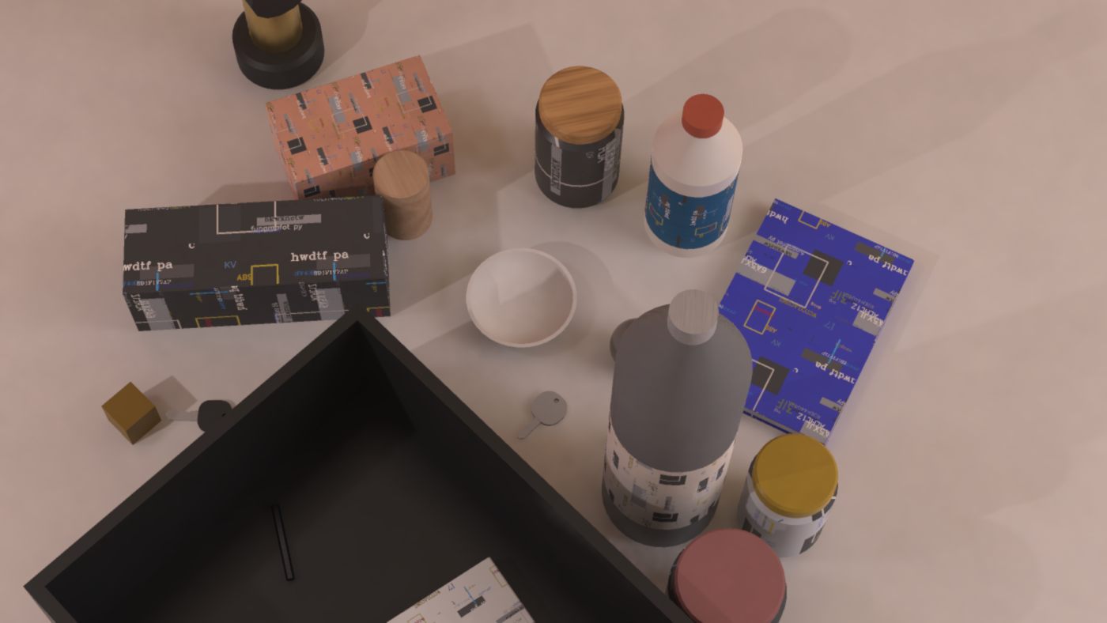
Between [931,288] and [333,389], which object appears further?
[931,288]

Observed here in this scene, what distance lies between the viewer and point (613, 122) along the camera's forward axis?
1.43 metres

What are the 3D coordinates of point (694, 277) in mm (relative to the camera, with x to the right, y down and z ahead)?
(112, -27, 1502)

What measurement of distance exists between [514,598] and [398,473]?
0.438ft

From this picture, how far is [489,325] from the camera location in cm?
147.2

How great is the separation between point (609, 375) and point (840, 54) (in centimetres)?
35.5

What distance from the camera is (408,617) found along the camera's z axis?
1362 mm

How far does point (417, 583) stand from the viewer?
1.39 meters

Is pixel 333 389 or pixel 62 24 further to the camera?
pixel 62 24

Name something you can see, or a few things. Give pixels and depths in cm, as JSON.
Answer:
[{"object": "key", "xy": [203, 413], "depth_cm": 144.2}, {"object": "book", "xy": [810, 316], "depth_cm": 147.4}]

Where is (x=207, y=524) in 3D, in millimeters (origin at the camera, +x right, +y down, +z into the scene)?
(-255, 157, 1401)

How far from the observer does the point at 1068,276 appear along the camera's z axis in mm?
1507

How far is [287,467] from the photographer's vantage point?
1424 millimetres

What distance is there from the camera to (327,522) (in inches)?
55.35

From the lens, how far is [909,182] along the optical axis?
1542mm

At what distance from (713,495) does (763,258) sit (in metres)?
0.23

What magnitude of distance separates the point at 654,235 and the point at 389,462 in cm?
27.8

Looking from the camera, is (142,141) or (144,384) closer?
(144,384)
